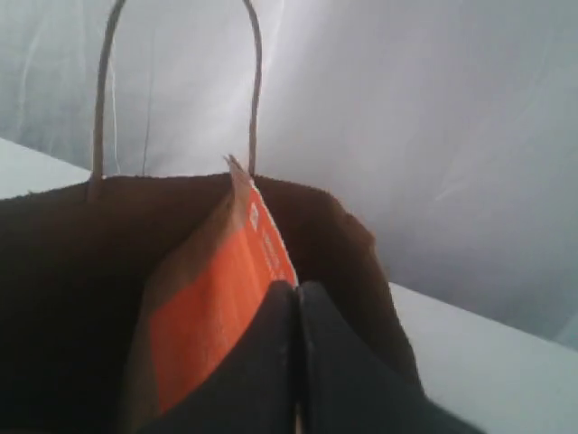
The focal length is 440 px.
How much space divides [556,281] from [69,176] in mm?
654

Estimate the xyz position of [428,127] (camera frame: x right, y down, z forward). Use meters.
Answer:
(0.162, -0.082, 0.514)

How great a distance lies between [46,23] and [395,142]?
0.49 metres

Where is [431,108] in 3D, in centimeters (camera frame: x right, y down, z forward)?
(16.0, -10.1, 50.0)

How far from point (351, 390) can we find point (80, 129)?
0.72 m

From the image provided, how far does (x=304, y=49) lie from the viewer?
1.652ft

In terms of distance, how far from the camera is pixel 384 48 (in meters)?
0.48

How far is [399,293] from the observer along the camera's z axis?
56.1 centimetres

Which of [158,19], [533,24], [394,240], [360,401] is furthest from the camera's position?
[394,240]

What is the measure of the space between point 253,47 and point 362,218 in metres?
0.27

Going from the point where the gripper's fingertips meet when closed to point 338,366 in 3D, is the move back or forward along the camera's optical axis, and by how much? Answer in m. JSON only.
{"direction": "back", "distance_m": 0.043}

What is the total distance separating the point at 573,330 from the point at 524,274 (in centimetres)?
12.1

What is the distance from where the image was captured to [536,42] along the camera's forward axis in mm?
436

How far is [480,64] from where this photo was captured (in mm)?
461

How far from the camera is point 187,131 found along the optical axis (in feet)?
2.07

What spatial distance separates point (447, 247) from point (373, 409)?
582 millimetres

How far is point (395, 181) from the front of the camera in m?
0.57

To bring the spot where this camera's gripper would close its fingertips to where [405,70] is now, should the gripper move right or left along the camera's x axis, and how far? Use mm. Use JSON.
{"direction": "right", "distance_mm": 126}

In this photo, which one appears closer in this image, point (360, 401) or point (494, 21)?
point (360, 401)

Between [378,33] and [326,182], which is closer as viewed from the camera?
[378,33]

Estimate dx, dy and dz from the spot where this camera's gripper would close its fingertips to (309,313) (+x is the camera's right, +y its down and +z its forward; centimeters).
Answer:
(0.3, -0.8, -2.3)

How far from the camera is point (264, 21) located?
0.50 metres

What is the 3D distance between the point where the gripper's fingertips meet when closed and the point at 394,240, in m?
0.53

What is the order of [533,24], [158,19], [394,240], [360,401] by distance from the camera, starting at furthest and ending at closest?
1. [394,240]
2. [158,19]
3. [533,24]
4. [360,401]

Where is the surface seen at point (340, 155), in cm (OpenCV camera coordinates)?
(6.7, -5.4, 56.6)

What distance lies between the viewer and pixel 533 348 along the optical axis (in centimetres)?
54.1

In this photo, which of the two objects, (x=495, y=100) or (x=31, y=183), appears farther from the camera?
(x=31, y=183)
